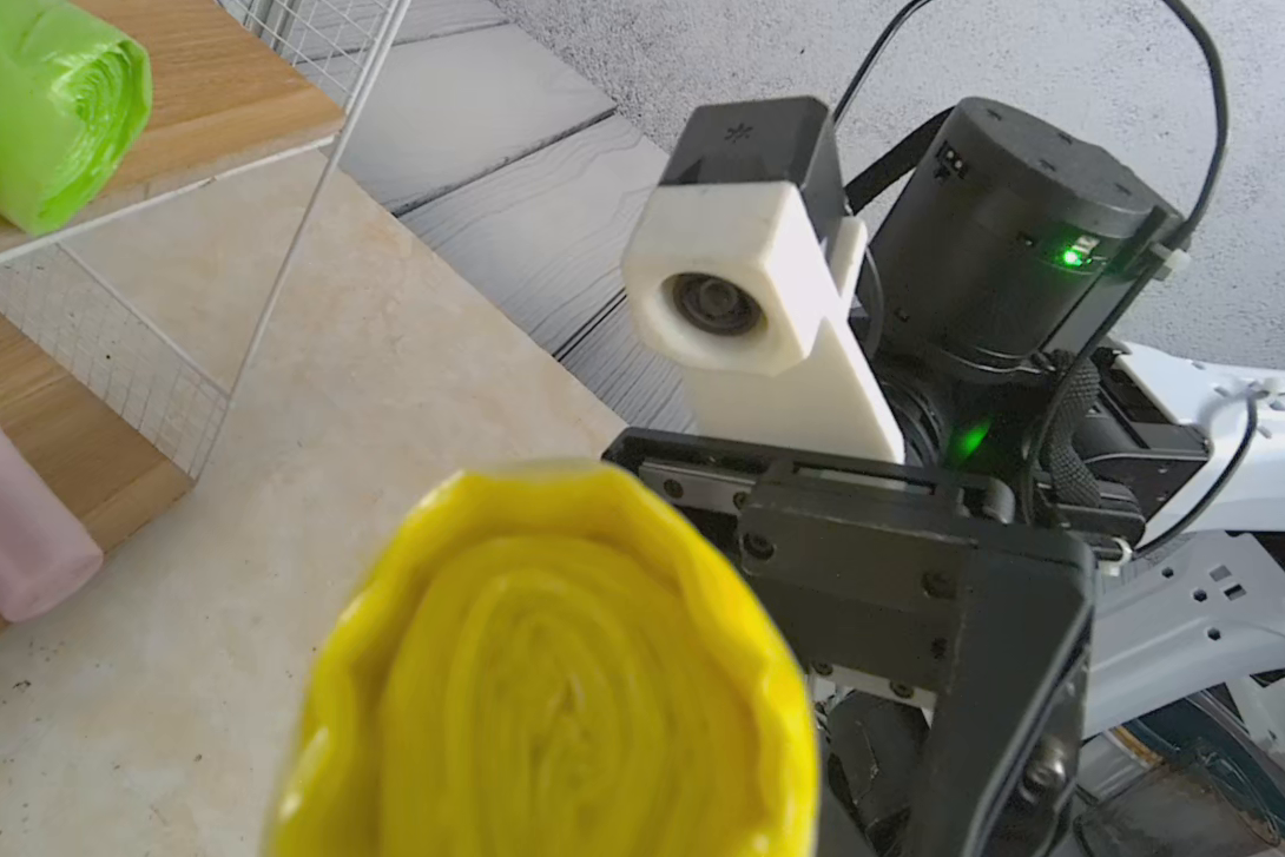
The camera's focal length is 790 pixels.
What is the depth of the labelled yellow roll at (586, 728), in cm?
6.6
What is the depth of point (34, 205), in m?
0.202
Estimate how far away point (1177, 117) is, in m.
0.586
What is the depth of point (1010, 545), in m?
0.155
